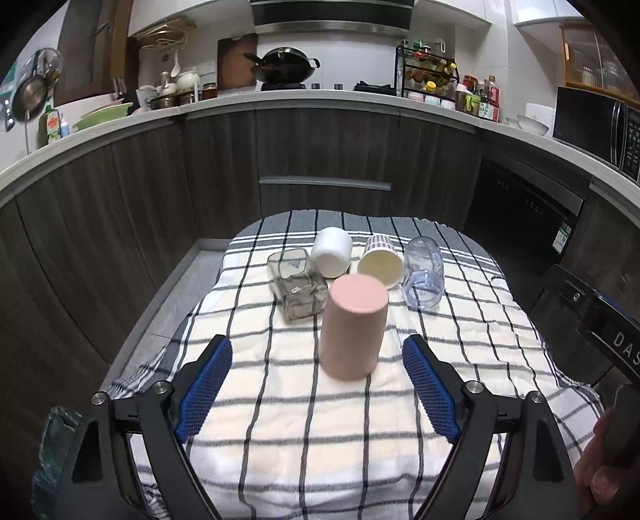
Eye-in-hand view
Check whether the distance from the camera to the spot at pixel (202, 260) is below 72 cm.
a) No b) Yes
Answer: a)
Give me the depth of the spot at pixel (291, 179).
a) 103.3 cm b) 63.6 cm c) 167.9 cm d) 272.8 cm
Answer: a)
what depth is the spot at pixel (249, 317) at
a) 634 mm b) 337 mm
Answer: b)
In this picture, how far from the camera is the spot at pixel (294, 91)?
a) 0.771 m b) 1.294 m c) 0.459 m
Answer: a)
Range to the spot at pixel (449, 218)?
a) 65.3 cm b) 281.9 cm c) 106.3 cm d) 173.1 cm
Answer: c)
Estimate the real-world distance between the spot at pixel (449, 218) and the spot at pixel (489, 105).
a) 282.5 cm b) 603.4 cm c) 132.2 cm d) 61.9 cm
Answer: d)
